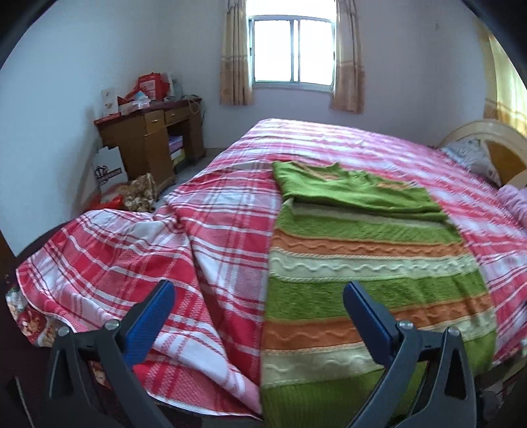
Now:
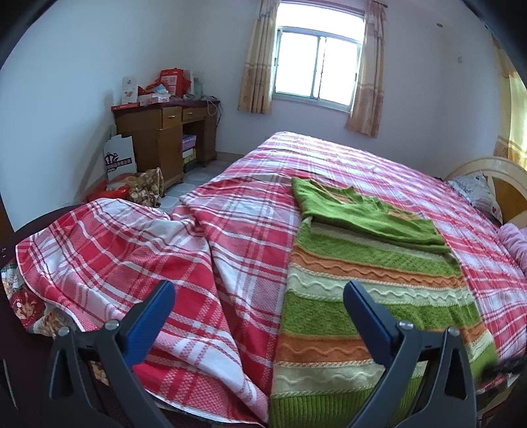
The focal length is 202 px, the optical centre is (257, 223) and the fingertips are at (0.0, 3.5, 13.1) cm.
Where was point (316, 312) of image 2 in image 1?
[302, 295]
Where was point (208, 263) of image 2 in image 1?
[188, 257]
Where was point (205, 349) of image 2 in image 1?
[185, 341]
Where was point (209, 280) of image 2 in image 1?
[190, 273]
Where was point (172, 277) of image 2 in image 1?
[155, 275]
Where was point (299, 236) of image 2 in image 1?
[280, 218]
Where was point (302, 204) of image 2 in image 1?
[283, 187]
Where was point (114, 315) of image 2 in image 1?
[103, 318]
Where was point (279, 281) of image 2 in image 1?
[261, 268]
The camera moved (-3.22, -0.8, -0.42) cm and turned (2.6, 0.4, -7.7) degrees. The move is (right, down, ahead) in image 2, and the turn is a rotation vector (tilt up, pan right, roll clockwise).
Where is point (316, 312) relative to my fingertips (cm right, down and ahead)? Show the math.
Same point in image 1: (302, 295)
Lens distortion: too large to triangulate
Estimated depth ≈ 21.4 cm
Right of the camera ≈ 7.0 cm
Down from the camera ≈ 10.5 cm
Offset = (right, down, depth) − fingertips = (7.0, 10.5, 21.4) − (0.0, 3.5, 13.1) = (7.0, 7.0, 8.3) cm
Between the fingers? no
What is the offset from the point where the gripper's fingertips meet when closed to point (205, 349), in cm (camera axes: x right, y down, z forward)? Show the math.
Same point in image 1: (185, 341)
Lens distortion: too large to triangulate
Estimated depth ≈ 14.2 cm
Right of the camera ≈ -4.3 cm
Down from the camera ≈ 10.5 cm
Offset = (right, down, depth) − fingertips = (-4.3, 10.5, 14.2) − (0.0, 3.5, 13.1) = (-4.3, 7.0, 1.1) cm
Between the fingers? no
